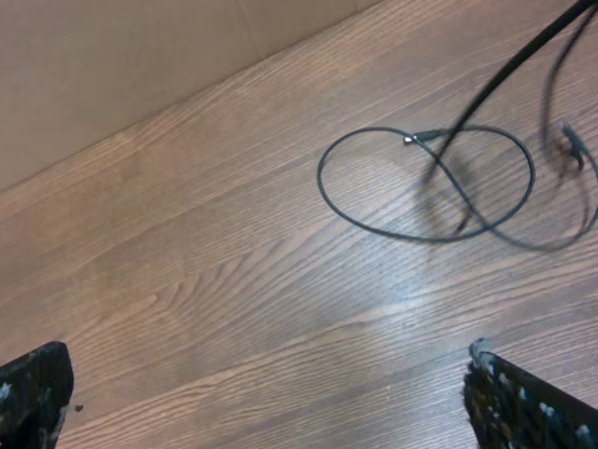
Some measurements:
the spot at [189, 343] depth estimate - 0.505 metres
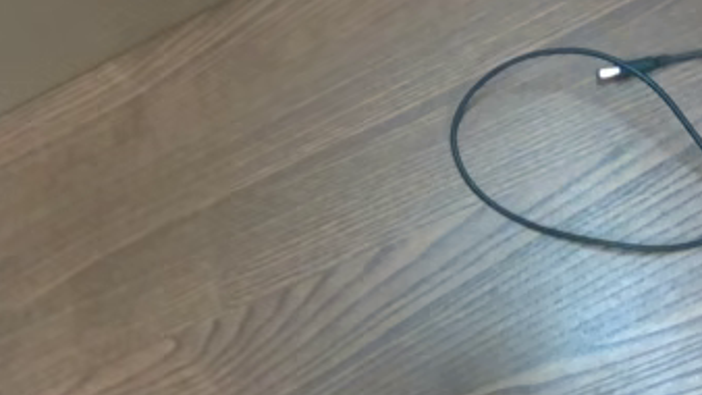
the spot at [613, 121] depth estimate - 0.481 metres
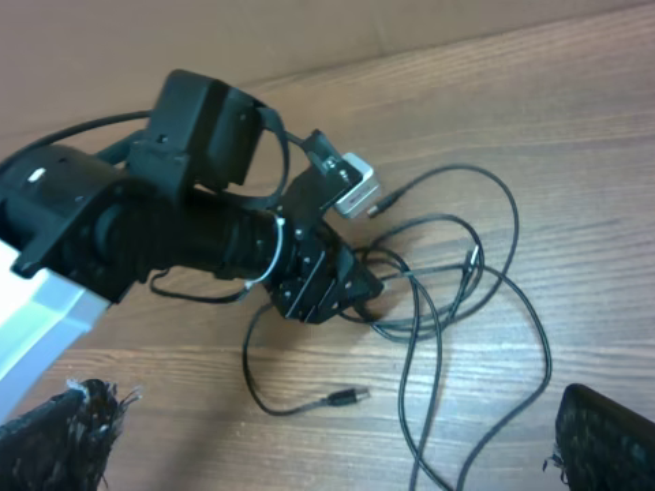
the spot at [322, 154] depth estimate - 0.350 metres
